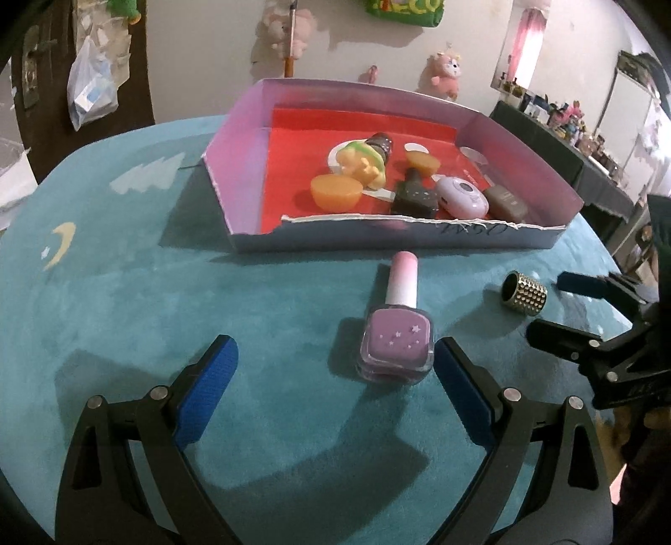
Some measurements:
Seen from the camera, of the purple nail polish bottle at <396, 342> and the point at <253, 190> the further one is the point at <253, 190>.
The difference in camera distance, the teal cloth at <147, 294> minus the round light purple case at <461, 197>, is -6 centimeters.
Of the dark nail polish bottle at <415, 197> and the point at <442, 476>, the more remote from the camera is the dark nail polish bottle at <415, 197>.
